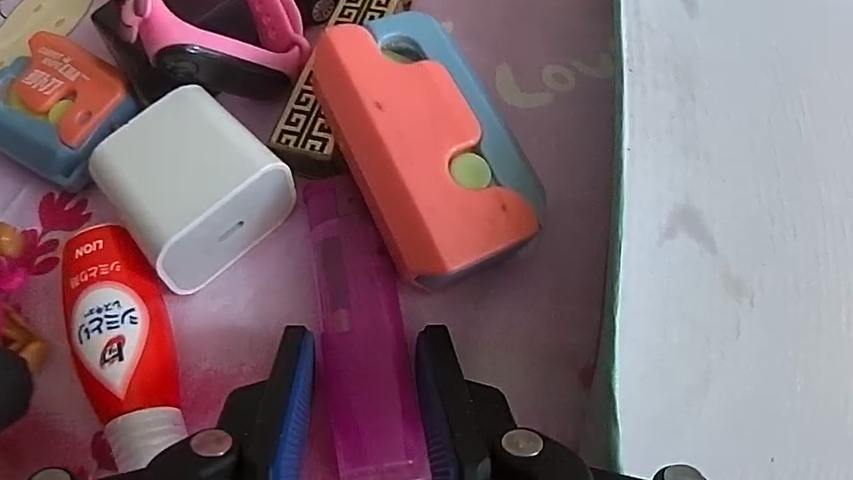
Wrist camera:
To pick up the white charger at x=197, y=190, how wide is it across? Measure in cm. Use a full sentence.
The estimated width of the white charger at x=197, y=190 is 3.9 centimeters.
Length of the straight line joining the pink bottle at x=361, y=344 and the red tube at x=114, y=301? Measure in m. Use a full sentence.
Taking depth into account, the pink bottle at x=361, y=344 and the red tube at x=114, y=301 are 0.061 meters apart.
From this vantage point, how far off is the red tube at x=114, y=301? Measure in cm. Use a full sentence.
The z-distance from the camera to the red tube at x=114, y=301 is 12.0 centimeters.
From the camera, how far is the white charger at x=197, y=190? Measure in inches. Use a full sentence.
The white charger at x=197, y=190 has a depth from the camera of 4.9 inches.
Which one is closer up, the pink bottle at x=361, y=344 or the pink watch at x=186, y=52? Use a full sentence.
Comparing the pink bottle at x=361, y=344 with the pink watch at x=186, y=52, the nearer to the camera is the pink bottle.
